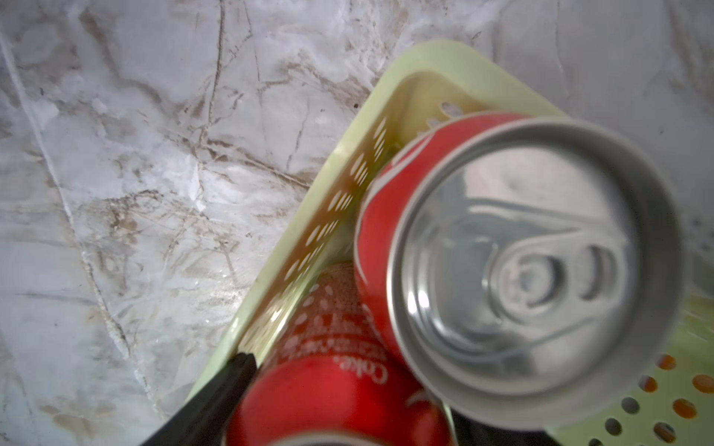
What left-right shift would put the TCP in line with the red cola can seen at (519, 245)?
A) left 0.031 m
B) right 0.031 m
B
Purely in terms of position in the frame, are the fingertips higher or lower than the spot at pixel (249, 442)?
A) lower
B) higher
B
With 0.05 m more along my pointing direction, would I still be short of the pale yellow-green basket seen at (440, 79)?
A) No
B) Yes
A
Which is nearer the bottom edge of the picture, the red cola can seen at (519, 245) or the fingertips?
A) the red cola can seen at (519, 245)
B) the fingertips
B
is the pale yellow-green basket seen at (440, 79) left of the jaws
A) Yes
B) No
B
